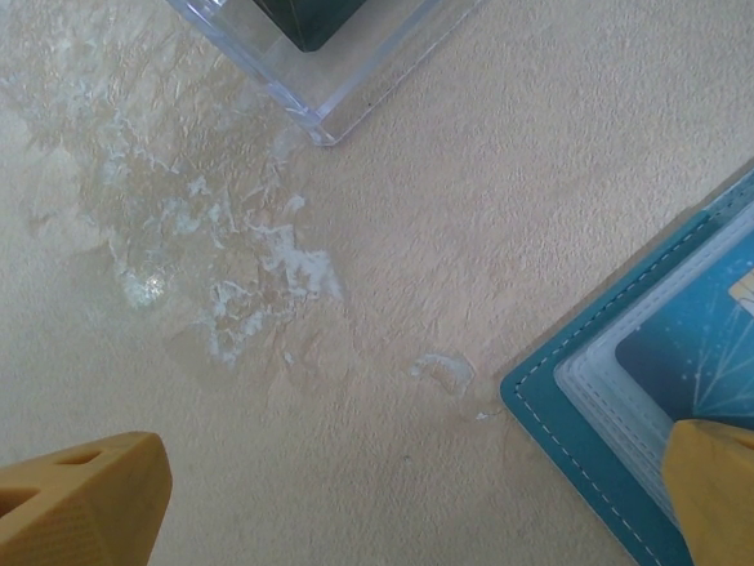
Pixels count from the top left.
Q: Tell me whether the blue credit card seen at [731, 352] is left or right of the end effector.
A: right
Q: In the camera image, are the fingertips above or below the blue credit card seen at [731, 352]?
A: below
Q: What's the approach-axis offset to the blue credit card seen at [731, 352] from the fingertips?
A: 1 cm
